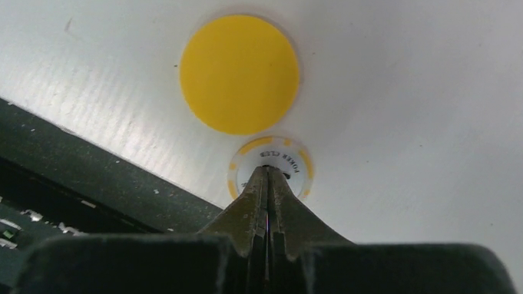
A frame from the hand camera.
To grasp the yellow button, what opening width is needed? Looks like 1.9 in.
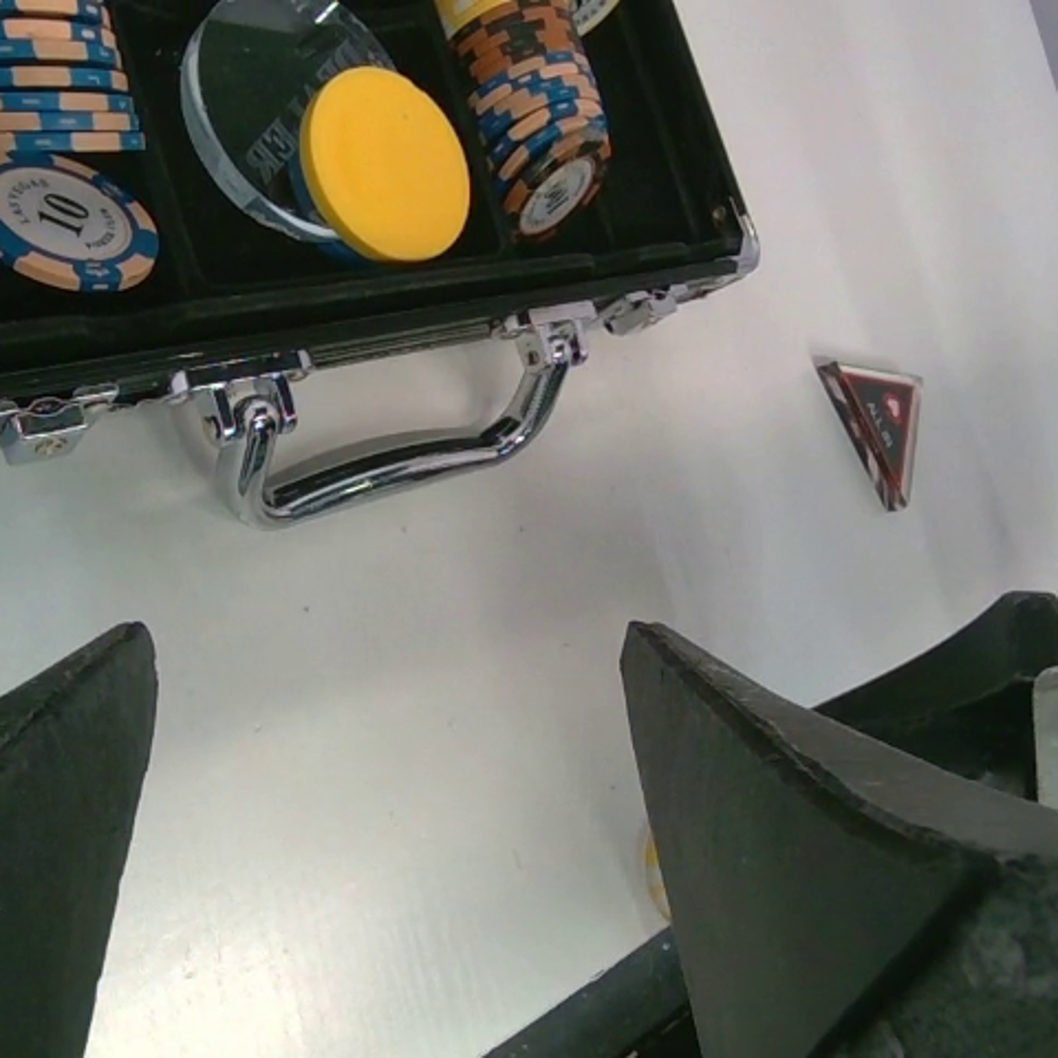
To grasp the yellow-rimmed disc, what opening width is needed? Looks like 1.9 in.
